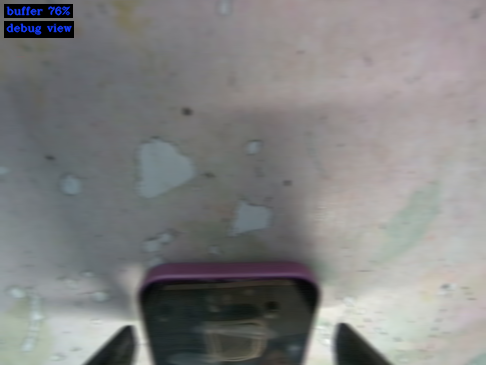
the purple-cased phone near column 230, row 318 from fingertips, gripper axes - 0.0 centimetres to the left; 0.8 centimetres up; 0.1 centimetres forward
